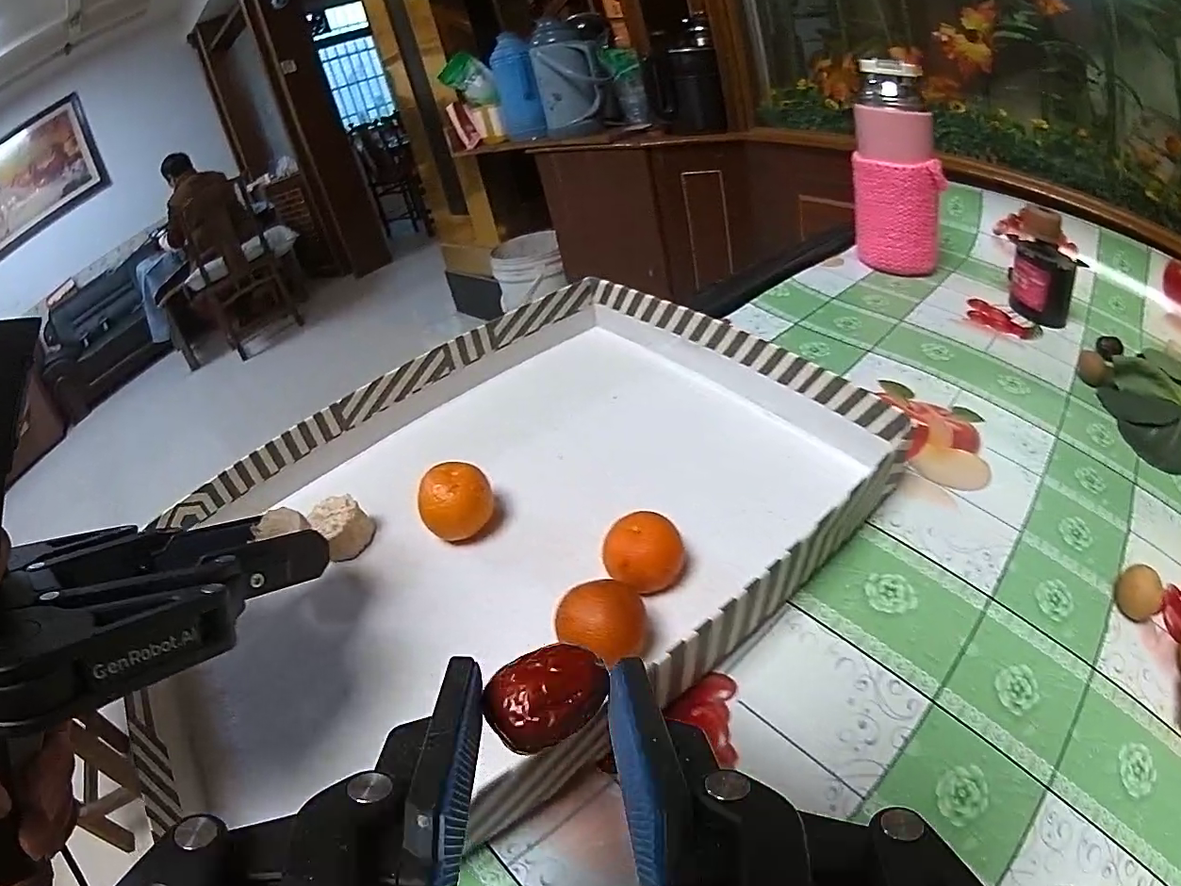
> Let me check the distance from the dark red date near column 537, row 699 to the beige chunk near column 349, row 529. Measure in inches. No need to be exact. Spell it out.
Seven inches
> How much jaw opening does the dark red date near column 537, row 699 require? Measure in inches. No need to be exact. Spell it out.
One inch
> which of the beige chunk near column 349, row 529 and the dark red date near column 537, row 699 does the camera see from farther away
The beige chunk
